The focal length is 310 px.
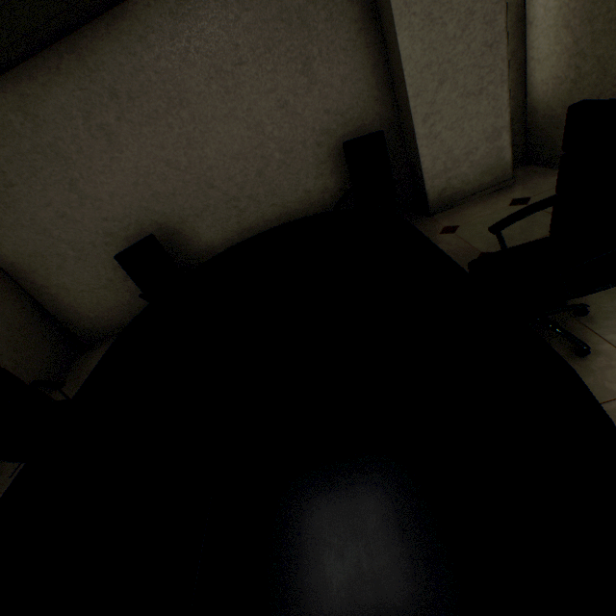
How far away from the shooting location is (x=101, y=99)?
323 centimetres

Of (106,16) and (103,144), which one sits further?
(103,144)

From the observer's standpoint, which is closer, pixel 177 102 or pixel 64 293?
pixel 177 102

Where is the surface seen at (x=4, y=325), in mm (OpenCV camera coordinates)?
(-3830, 225, 3885)

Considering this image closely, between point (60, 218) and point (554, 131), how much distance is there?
19.1 feet

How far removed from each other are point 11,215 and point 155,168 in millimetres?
1916

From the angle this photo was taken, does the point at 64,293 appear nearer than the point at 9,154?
No

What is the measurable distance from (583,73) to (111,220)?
519cm

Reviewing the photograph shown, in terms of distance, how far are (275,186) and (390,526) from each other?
372 centimetres

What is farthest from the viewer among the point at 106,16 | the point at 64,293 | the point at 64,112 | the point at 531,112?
the point at 64,293

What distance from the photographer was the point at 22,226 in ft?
12.6

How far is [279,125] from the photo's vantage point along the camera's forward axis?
3.48m

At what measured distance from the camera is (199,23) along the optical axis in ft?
9.77

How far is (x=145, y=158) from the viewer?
140 inches

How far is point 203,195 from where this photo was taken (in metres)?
3.82

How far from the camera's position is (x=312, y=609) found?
0.73m

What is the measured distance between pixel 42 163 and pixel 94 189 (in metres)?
0.55

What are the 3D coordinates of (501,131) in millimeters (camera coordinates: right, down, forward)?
(2092, -1905, 3322)

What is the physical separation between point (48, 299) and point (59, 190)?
5.49 ft

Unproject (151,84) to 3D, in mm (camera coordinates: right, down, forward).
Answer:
(-1624, -2323, 3197)

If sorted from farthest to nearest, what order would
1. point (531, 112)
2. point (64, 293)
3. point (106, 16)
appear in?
point (64, 293) → point (531, 112) → point (106, 16)

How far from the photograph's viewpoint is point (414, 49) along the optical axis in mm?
2891

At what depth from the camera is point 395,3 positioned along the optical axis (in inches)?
107
